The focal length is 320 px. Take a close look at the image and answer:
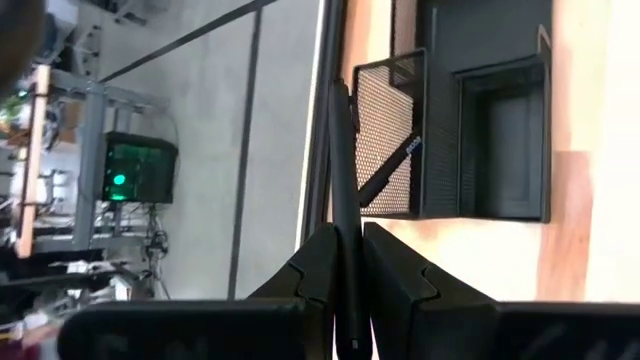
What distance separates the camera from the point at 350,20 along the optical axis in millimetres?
363

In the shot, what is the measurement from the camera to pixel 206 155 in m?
2.23

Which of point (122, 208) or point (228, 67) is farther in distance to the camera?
point (122, 208)

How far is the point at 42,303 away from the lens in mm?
2284

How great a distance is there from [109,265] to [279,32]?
231.0 cm

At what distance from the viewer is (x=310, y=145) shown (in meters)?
0.36

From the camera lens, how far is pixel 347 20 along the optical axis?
366 mm

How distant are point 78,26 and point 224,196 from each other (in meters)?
3.80

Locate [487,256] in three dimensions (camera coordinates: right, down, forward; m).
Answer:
(0.129, 0.057, 0.250)

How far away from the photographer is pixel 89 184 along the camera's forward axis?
2218 mm

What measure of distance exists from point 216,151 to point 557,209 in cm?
212.4

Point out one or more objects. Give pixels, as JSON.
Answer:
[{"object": "black pen", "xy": [340, 159]}]

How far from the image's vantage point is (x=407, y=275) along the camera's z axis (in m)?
0.07

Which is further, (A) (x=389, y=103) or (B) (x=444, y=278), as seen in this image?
(A) (x=389, y=103)

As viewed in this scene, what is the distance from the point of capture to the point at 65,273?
94.74 inches

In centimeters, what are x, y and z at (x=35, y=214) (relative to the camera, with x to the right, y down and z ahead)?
(-187.8, 20.2, 209.9)

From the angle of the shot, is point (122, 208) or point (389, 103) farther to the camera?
point (122, 208)

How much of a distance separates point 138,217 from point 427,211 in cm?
291.0
